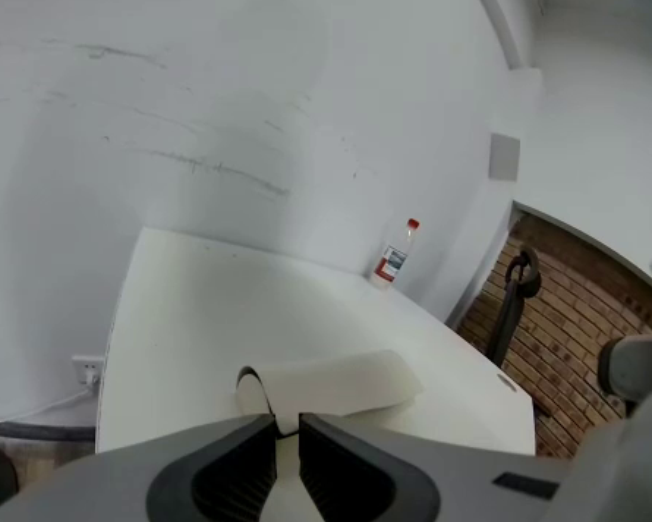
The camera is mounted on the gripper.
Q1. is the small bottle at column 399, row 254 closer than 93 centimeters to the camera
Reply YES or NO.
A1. YES

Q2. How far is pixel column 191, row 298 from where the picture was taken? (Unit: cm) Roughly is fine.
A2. 21 centimeters

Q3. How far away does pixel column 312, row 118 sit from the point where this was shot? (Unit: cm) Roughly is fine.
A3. 46 centimeters

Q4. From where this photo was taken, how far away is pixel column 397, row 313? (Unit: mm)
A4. 542 millimeters

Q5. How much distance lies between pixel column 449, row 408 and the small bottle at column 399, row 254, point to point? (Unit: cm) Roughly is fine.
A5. 47 centimeters

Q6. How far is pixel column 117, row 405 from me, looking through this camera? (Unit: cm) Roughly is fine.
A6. 8 centimeters

